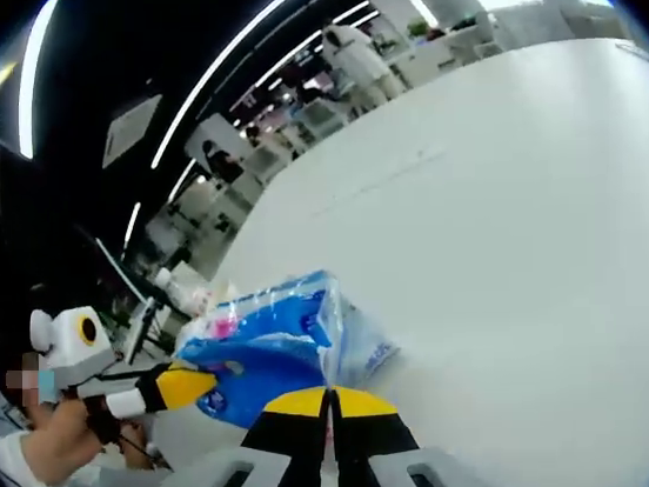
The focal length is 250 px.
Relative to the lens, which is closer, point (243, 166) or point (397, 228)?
point (397, 228)

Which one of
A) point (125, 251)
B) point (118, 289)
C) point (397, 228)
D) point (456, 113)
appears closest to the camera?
point (397, 228)

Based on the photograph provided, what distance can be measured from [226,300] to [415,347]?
0.26m

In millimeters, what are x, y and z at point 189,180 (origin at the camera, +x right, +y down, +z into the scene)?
(-2616, -1289, 4263)

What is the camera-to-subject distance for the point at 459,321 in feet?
0.59

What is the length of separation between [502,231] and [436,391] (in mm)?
165

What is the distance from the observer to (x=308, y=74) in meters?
2.65

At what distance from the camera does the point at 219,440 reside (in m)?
0.25

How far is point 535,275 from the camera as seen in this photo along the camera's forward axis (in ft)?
0.50

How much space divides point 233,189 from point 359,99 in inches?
92.16

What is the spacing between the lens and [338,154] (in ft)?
2.40

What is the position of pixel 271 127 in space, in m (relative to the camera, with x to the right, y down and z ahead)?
(-0.708, -1.568, 3.034)

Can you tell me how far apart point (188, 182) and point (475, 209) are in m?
5.04

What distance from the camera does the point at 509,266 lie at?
0.18 metres

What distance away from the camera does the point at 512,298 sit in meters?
0.16

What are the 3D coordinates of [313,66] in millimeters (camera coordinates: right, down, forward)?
(-139, -2264, 2577)

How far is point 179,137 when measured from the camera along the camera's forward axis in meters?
3.83

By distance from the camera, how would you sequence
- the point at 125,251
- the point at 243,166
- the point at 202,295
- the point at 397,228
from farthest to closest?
the point at 125,251
the point at 243,166
the point at 202,295
the point at 397,228

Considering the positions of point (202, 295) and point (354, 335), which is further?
point (202, 295)

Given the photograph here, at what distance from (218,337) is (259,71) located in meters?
4.61

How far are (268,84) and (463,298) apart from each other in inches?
141.51

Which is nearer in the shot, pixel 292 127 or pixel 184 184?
pixel 292 127

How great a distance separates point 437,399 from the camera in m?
0.15
